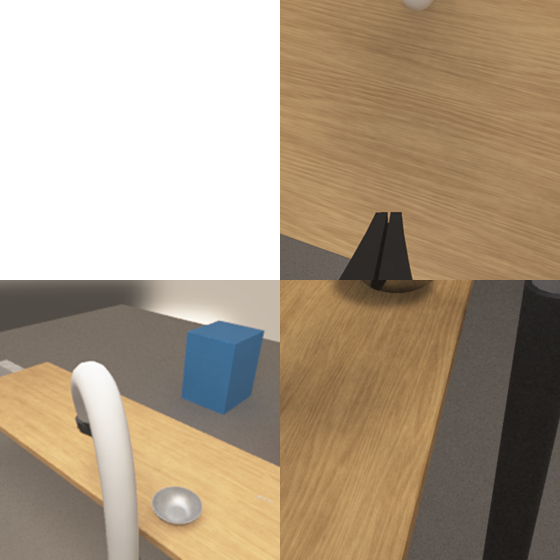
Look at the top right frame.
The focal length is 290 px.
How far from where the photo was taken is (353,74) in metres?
0.223

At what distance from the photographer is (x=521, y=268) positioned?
202mm

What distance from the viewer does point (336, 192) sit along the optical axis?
0.723 feet

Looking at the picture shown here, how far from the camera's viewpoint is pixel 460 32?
0.214m

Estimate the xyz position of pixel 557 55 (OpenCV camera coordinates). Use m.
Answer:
(0.098, -0.060, 0.205)

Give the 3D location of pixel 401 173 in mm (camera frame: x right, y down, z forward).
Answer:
(-14, 25, 215)

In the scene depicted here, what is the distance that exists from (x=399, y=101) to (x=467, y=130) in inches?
2.19

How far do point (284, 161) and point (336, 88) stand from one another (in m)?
0.070

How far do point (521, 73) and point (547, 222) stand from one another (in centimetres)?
10.8

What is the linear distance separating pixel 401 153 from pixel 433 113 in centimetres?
3.8

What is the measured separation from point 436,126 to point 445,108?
0.047ft

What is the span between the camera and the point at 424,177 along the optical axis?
0.213 m

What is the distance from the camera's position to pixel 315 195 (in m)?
0.222

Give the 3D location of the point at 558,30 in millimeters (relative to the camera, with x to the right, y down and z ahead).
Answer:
(98, -78, 206)

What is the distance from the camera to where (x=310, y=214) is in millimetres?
222

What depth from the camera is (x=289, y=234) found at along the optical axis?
8.80 inches

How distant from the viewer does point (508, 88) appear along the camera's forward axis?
209mm
